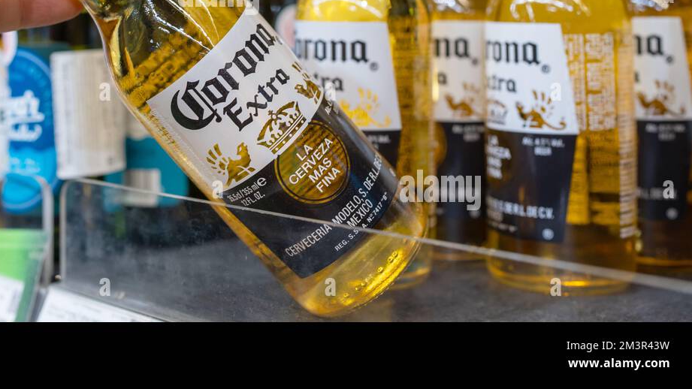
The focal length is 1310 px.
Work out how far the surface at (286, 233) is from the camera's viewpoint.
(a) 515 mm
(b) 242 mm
(a)
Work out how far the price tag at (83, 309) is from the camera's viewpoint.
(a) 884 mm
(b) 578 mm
(b)
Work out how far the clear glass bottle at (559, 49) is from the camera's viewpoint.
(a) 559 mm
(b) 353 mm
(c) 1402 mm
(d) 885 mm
(a)
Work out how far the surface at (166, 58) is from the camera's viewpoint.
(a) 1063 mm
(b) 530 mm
(b)
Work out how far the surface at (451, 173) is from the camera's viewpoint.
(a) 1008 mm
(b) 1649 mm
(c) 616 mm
(c)
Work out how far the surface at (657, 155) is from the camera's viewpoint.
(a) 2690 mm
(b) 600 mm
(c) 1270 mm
(b)
